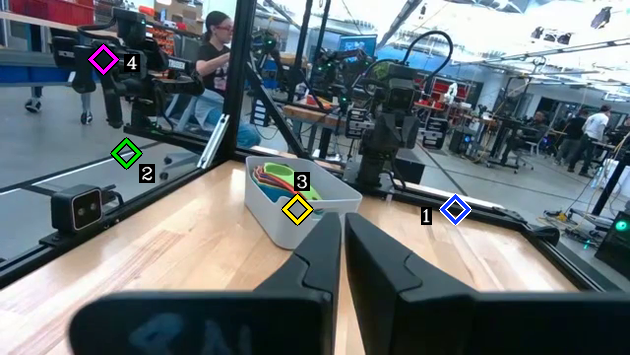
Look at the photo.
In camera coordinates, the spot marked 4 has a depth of 71.0 cm.
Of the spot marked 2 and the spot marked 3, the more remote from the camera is the spot marked 2.
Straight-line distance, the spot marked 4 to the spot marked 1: 88.1 cm.
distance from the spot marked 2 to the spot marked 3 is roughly 323.0 cm
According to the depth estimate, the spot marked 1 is 75.6 cm from the camera.
